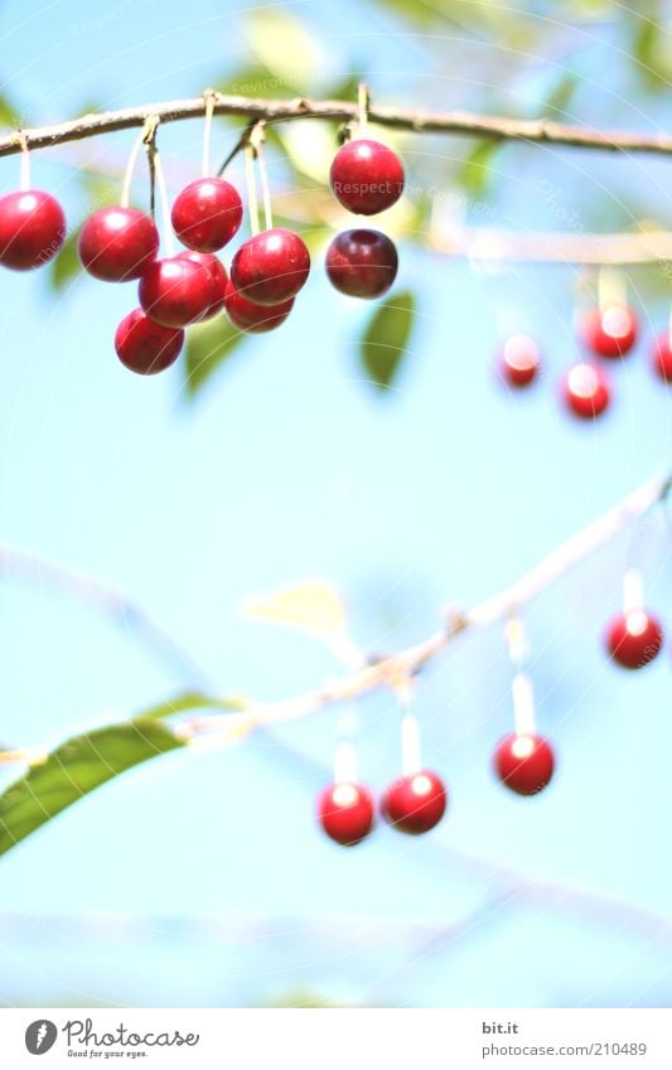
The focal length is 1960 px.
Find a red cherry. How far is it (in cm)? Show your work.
Position in the image: (271, 267)
Opposite edges: (240, 291), (303, 242)
Size in the image = √((303 - 240)² + (291 - 242)²) = 80 px
Actual size ≈ 1.3 cm
Distance = focal length × actual size / size in the image = 1960 × 1.3 / 80 = 31.9 cm
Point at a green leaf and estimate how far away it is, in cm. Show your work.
Position in the image: (387, 339)
Opposite edges: (373, 385), (404, 290)
Size in the image = √((404 - 373)² + (385 - 290)²) = 100 px
Actual size ≈ 2.3 cm
Distance = focal length × actual size / size in the image = 1960 × 2.3 / 100 = 45.1 cm
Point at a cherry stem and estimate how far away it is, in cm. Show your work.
Position in the image: (521, 678)
Opposite edges: (513, 615), (526, 735)
Size in the image = √((526 - 513)² + (735 - 615)²) = 121 px
Actual size ≈ 2.3 cm
Distance = focal length × actual size / size in the image = 1960 × 2.3 / 121 = 37.3 cm
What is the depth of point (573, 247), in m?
0.479
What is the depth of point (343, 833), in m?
0.370
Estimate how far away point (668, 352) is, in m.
0.461
